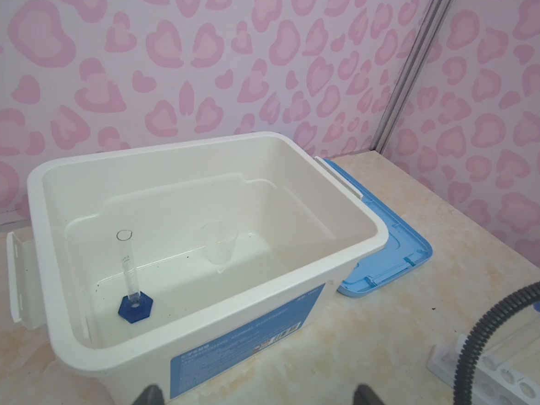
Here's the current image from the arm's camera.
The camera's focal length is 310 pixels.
How far does the camera sit from the point at x=239, y=234?
1) 21 inches
2) 11 inches
1
How far is the point at x=514, y=108 from me, looking through this camera?
1) 53 inches
2) 27 inches
3) 102 inches
2
Who's farther from the camera here, the point at x=172, y=309 or the point at x=416, y=119?
1) the point at x=416, y=119
2) the point at x=172, y=309
1
Find the distance between the point at x=25, y=260 and the camera.
1) 16 inches
2) 10 inches
2
Measure how much further back the point at x=376, y=137 is relative to the point at x=30, y=28.
1) 11 inches
2) 22 inches
2
